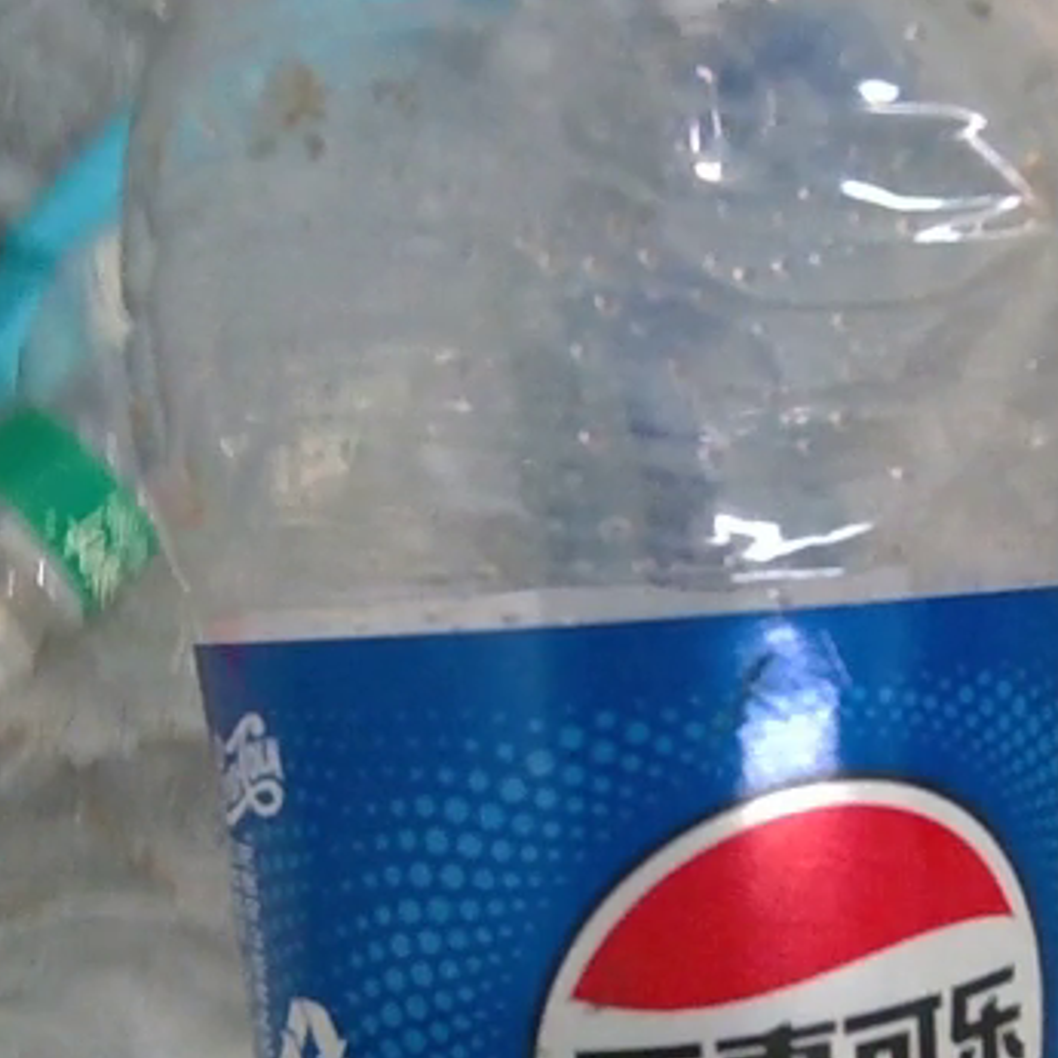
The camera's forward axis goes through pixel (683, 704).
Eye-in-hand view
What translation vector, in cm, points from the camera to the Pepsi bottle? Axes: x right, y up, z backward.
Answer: (0.1, -1.0, -5.4)
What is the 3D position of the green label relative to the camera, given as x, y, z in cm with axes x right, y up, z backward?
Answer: (-11.8, 4.4, -21.5)
